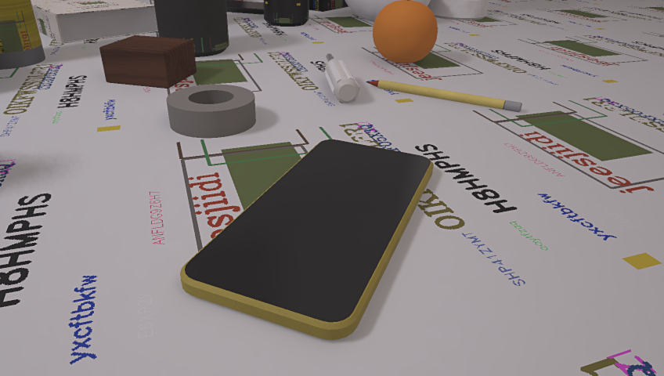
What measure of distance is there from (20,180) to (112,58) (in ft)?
0.605

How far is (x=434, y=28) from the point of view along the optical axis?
1.601 ft

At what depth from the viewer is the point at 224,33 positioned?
0.524m

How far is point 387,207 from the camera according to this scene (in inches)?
9.24

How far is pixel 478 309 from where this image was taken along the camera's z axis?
7.30 inches

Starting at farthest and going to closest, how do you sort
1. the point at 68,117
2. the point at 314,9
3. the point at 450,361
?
the point at 314,9 > the point at 68,117 > the point at 450,361

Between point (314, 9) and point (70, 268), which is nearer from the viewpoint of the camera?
point (70, 268)

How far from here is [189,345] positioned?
16.6 centimetres

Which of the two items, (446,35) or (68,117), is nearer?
(68,117)

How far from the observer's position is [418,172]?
0.884 ft

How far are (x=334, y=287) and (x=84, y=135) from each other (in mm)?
232

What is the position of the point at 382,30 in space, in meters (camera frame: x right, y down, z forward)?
(0.052, -0.161, 0.487)

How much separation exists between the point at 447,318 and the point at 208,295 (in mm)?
92

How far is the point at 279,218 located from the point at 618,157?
236mm

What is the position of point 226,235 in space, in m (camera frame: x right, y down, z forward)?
(-0.047, 0.021, 0.210)

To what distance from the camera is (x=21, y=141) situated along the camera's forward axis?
1.020ft

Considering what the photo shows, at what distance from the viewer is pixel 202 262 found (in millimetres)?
193
